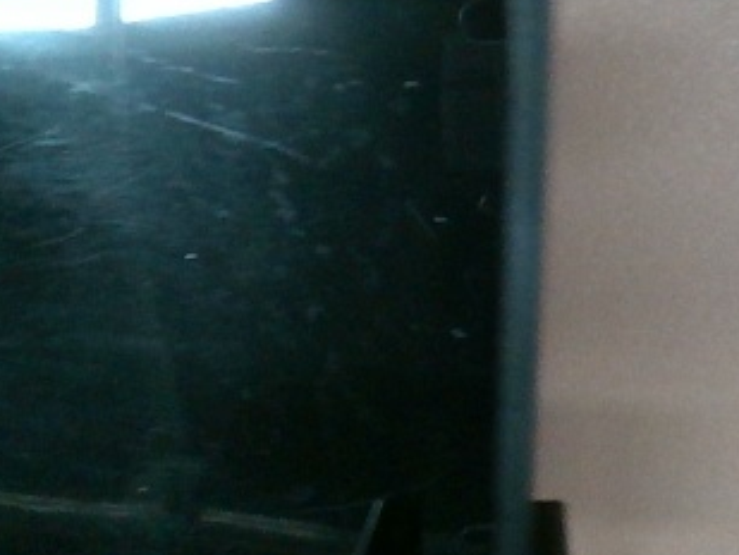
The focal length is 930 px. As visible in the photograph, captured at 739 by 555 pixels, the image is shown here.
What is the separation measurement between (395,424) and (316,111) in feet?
0.244

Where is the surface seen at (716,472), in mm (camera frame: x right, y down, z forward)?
(81, 46, 210)

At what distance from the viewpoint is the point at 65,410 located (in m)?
0.244

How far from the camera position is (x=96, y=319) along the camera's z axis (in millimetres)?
235

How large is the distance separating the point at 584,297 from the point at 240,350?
82 mm

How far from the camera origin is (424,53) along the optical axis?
19.4 cm

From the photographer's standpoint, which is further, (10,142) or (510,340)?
(10,142)

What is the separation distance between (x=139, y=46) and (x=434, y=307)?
3.41 inches

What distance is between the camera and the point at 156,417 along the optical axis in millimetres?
238

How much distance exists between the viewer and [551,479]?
0.217 m

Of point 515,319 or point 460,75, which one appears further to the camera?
point 460,75

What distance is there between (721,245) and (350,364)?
8.9 centimetres

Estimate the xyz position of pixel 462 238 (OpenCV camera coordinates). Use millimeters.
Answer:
(21, -9, 204)

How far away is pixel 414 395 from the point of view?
21.8 centimetres

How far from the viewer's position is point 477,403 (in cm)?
21.3

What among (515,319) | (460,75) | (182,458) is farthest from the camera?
(182,458)

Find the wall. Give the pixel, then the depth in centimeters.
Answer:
[687,233], 19.7 centimeters

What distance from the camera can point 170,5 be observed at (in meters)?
0.206
